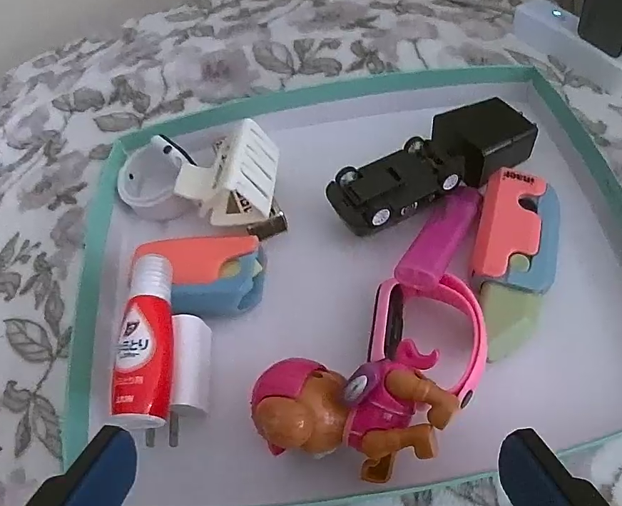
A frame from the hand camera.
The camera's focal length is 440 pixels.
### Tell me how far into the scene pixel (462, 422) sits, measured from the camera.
17cm

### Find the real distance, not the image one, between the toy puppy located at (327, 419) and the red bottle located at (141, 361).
8cm

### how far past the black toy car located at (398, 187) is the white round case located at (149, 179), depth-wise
7cm

